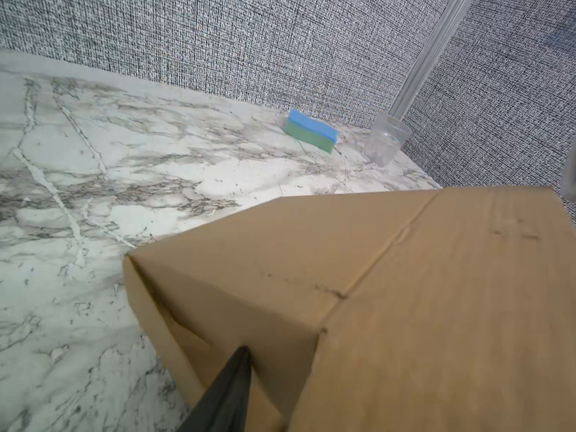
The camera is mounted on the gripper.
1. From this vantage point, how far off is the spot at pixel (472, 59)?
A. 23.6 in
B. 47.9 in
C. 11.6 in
A. 23.6 in
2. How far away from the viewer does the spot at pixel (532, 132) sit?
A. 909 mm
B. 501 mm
B. 501 mm
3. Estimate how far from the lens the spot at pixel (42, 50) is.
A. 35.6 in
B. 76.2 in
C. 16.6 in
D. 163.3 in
C. 16.6 in
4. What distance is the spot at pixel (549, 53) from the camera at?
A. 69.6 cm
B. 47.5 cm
B. 47.5 cm
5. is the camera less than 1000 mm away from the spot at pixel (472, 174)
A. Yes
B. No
A. Yes
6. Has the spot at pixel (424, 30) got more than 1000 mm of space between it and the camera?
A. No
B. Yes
A. No
